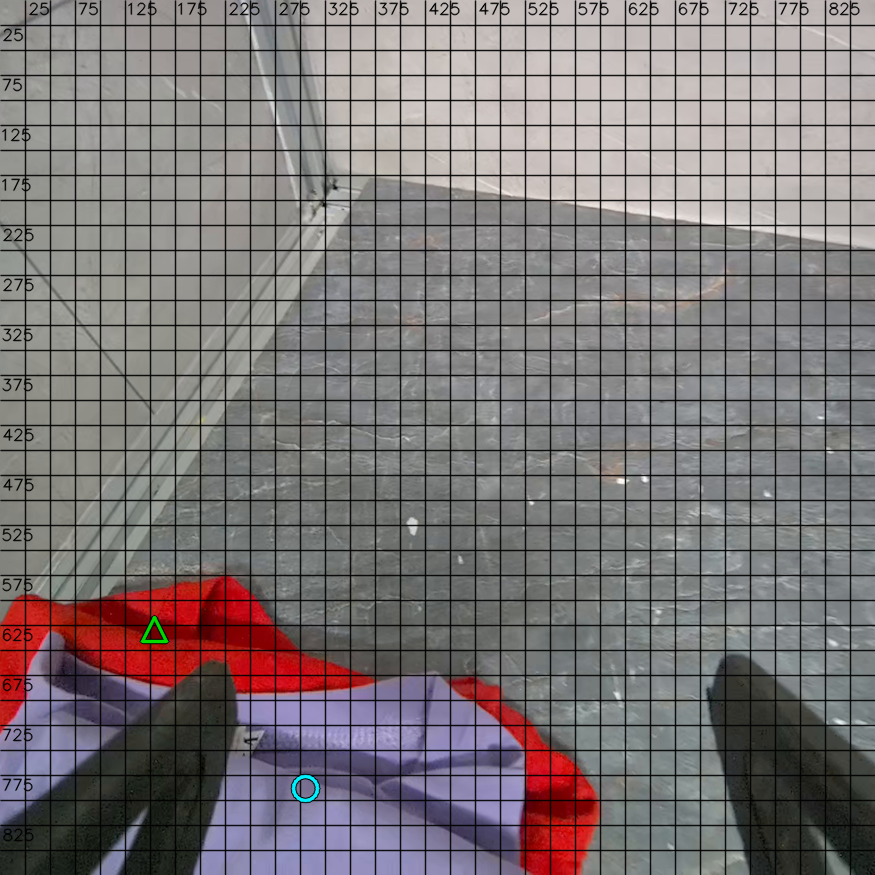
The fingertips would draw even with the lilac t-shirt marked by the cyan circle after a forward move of 4 cm.
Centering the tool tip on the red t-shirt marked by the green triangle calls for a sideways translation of 15 cm to the left.
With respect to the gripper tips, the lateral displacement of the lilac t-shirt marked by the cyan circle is 6 cm to the left.
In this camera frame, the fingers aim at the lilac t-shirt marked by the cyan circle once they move down.
